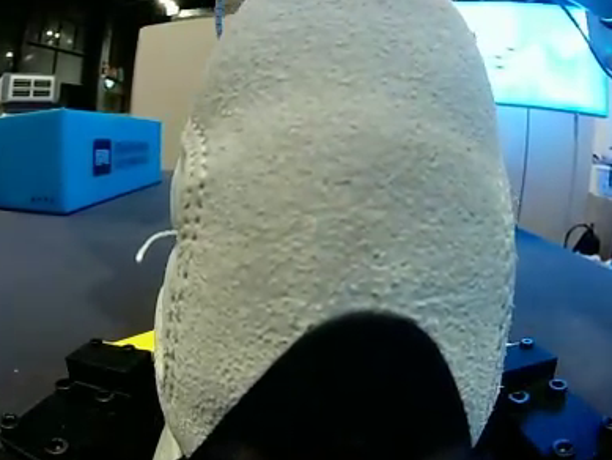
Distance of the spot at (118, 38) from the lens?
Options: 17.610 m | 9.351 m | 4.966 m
4.966 m

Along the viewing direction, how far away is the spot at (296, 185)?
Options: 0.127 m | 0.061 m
0.061 m

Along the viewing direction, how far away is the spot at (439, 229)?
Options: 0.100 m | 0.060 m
0.060 m

